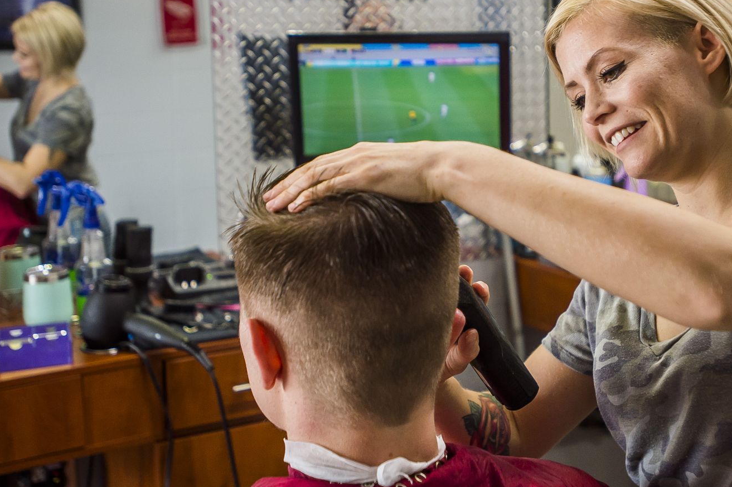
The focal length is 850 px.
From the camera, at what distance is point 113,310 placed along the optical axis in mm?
2120

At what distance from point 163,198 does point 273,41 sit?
2.39 ft

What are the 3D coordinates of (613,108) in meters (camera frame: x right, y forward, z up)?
(0.36, 1.23, 0.20)

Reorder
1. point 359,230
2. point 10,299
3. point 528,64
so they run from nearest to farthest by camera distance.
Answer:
point 359,230
point 10,299
point 528,64

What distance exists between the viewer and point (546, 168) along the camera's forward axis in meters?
0.88

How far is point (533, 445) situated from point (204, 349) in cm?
104

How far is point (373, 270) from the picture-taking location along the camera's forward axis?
3.14 feet

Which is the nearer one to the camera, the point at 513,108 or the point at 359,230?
the point at 359,230

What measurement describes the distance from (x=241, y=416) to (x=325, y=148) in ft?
2.69

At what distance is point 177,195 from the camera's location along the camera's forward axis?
3.06 meters

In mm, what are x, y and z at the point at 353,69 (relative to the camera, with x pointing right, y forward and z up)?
(-36, 2529, 522)

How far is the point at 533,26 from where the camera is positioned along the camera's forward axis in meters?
3.03

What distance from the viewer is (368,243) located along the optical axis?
95 centimetres

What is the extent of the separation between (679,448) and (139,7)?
7.89 ft

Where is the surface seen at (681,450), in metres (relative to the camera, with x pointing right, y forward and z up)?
(0.42, 1.11, -0.27)

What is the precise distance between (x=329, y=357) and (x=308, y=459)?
5.1 inches

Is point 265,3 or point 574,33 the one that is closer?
point 574,33

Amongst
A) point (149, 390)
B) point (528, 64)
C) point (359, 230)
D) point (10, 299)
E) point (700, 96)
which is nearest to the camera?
point (359, 230)

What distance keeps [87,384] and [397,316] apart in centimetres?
131

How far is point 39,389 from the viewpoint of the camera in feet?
6.58

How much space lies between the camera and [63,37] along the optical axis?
278cm

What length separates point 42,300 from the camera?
2.21 metres

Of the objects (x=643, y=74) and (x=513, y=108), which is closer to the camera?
(x=643, y=74)
